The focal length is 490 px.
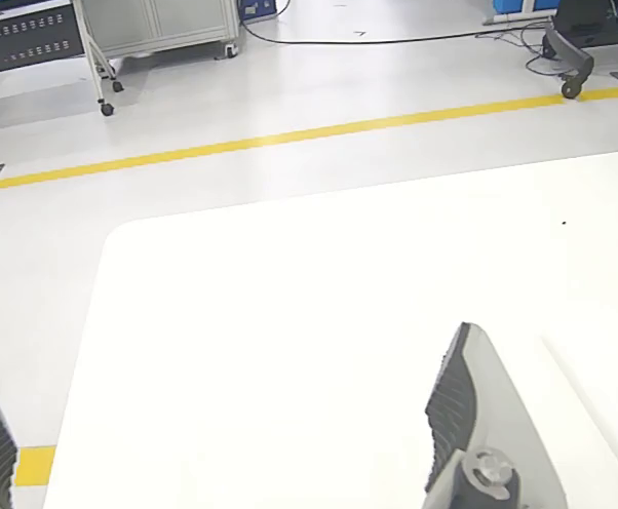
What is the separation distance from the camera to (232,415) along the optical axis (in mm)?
321

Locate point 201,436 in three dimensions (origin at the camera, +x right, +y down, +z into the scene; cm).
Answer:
(-6.9, 12.0, 30.8)

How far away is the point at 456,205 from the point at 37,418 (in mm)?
1184

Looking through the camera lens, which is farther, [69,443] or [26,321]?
[26,321]

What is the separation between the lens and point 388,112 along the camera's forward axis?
2370 mm

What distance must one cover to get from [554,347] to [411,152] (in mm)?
1802

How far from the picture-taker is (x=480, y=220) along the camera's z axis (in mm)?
466

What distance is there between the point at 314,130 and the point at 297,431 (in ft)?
6.865

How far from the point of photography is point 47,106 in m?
2.801

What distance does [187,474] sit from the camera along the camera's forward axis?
28.9cm

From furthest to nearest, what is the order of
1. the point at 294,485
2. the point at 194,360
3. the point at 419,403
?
the point at 194,360, the point at 419,403, the point at 294,485

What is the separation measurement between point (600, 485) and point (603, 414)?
4.9 cm

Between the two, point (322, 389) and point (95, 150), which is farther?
point (95, 150)

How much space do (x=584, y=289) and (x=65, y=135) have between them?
2.637m

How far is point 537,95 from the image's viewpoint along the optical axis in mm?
2376

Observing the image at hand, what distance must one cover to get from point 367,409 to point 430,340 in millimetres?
75

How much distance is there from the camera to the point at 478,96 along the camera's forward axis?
7.954 feet

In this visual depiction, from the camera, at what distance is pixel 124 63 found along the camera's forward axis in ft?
10.773

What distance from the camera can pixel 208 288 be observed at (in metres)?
0.415

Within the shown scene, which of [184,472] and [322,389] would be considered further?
[322,389]

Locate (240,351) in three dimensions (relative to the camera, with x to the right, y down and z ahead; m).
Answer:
(-0.050, 0.072, 0.362)

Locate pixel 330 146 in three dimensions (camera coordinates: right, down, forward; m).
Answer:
(0.082, -0.452, 2.165)

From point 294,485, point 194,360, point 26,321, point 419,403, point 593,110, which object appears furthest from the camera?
point 593,110
